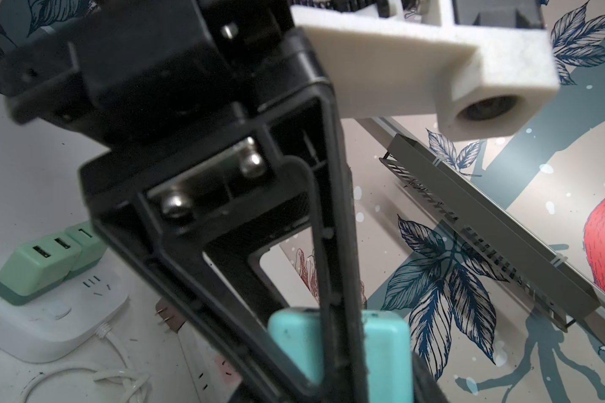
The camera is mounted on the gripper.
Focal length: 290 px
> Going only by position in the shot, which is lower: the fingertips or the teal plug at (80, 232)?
the fingertips
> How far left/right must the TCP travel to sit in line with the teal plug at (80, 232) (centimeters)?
left: 24.1
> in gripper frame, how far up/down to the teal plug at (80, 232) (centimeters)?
down: 5.7
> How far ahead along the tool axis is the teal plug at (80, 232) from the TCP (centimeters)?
17.1
